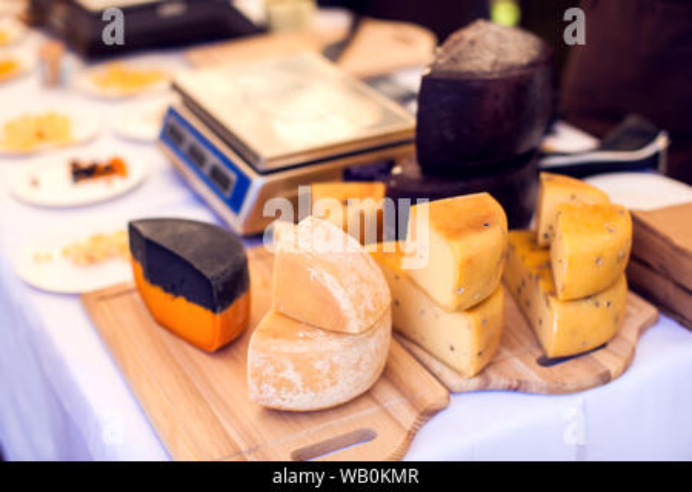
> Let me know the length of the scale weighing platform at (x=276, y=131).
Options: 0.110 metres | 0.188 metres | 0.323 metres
0.323 metres
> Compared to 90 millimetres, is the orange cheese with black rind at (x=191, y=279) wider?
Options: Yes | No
Yes
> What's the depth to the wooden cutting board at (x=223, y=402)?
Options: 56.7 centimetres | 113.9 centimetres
113.9 centimetres
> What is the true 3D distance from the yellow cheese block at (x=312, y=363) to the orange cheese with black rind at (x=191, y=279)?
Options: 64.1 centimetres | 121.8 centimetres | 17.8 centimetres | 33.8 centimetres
17.8 centimetres
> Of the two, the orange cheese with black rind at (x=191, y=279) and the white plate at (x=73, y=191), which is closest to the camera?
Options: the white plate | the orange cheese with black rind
the orange cheese with black rind
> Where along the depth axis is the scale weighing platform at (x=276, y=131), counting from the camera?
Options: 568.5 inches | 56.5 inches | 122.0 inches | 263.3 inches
56.5 inches
